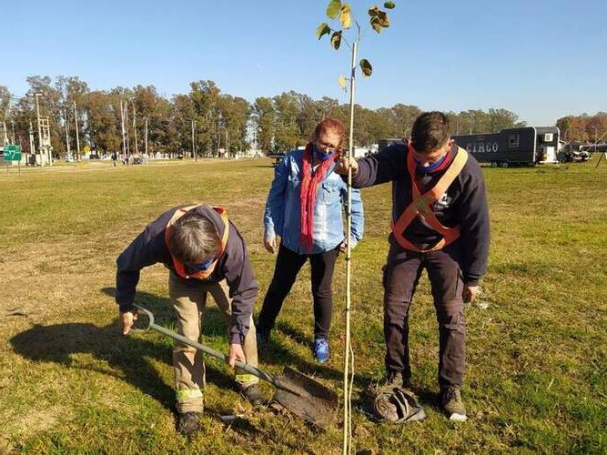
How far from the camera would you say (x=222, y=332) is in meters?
4.58

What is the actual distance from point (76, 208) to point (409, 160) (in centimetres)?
1371

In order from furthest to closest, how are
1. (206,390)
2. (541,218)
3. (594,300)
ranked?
(541,218) > (594,300) > (206,390)

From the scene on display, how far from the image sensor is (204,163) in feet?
228

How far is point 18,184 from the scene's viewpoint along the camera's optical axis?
79.4 ft

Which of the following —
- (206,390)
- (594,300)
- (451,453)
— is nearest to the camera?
(451,453)

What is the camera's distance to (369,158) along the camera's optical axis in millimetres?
3153

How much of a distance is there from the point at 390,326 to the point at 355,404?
66 cm

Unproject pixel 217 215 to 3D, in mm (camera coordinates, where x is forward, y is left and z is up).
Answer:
(2917, 531, 76)

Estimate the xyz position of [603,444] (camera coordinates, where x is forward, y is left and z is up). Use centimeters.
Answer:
(296, -189, -136)

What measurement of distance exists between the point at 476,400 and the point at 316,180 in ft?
6.69

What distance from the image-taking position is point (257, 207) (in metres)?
14.9

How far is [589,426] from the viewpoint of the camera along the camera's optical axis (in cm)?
313

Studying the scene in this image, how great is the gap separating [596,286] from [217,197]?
1433 centimetres

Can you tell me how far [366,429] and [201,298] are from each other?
1444 millimetres

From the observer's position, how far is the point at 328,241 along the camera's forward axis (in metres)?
3.87

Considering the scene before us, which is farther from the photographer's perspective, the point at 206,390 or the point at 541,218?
the point at 541,218

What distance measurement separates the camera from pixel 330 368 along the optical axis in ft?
13.3

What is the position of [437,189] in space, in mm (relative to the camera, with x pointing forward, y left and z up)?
(2968, -845, 239)

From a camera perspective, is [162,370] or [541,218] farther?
[541,218]

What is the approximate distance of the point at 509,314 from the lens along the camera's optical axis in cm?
514

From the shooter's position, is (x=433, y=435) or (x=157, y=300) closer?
(x=433, y=435)

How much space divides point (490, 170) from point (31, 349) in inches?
1320
